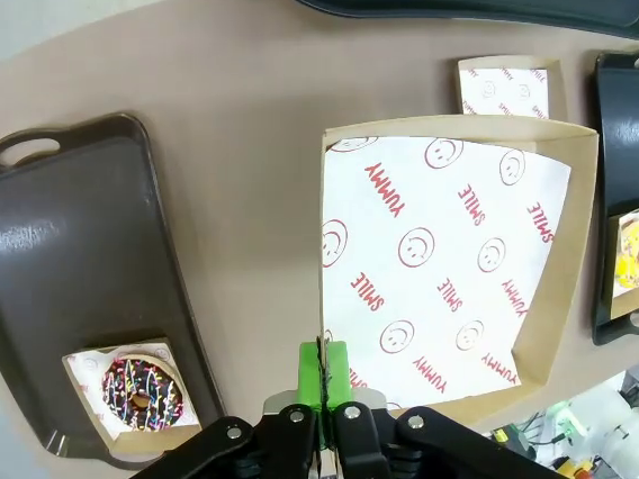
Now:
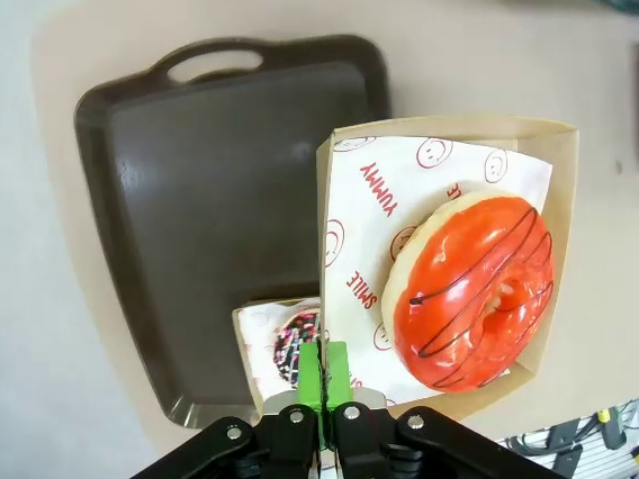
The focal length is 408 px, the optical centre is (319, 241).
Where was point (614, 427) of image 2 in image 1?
[517, 445]
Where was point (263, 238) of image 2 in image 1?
[83, 294]
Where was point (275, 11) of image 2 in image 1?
[70, 97]
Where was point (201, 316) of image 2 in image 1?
[53, 361]
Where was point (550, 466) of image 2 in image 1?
out of view
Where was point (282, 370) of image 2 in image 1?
[110, 408]
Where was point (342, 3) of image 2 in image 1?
[121, 82]
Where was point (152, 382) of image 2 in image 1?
[27, 418]
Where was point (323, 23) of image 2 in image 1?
[106, 102]
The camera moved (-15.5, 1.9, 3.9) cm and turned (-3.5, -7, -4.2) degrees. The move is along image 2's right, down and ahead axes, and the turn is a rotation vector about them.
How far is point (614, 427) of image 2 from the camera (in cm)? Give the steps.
Same point in image 1: (517, 445)
Lens distortion: too large to triangulate
Estimated depth ≈ 62.1 cm
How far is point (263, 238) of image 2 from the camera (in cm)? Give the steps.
Same point in image 1: (83, 294)
Lens distortion: too large to triangulate
Estimated depth ≈ 37.8 cm
